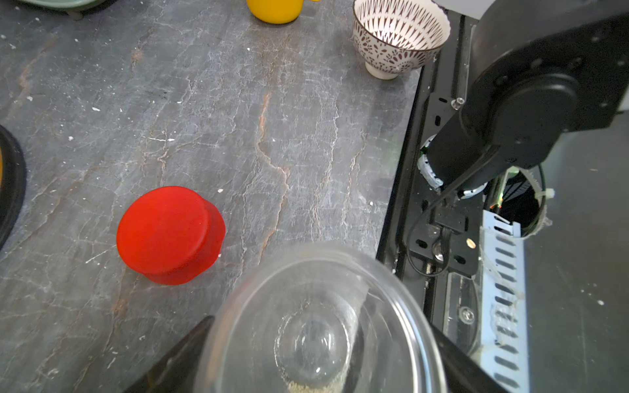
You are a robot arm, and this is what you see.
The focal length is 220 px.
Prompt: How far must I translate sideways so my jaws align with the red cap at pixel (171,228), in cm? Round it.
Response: 10 cm to the left, roughly.

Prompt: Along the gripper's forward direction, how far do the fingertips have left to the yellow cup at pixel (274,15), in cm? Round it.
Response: Estimated 31 cm.

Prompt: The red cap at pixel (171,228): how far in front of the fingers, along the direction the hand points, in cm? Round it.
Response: Roughly 7 cm ahead of the tips.

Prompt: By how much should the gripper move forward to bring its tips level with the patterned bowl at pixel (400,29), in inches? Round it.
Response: 12 in more.

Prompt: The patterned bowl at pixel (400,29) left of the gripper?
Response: no

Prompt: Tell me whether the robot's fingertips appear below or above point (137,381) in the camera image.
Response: The robot's fingertips appear above point (137,381) in the camera image.

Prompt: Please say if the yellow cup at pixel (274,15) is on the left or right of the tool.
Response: Looks like left.

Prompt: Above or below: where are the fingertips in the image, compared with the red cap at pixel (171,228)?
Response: In the image, the fingertips are below the red cap at pixel (171,228).

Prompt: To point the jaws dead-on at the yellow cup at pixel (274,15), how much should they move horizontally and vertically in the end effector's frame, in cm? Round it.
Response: The alignment correction needed for the yellow cup at pixel (274,15) in gripper coordinates is 5 cm to the left and 16 cm up.

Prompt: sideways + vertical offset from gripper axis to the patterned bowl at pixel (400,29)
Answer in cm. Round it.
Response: Move 12 cm to the right and 14 cm up.

